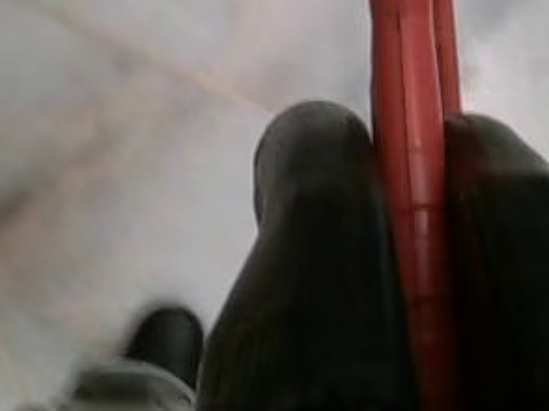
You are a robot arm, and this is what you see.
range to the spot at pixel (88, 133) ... 24.8 inches.
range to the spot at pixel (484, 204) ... 2.7 inches.
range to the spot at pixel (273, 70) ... 24.8 inches.
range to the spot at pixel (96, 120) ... 24.8 inches.
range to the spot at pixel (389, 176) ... 3.0 inches.
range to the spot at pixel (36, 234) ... 24.7 inches.
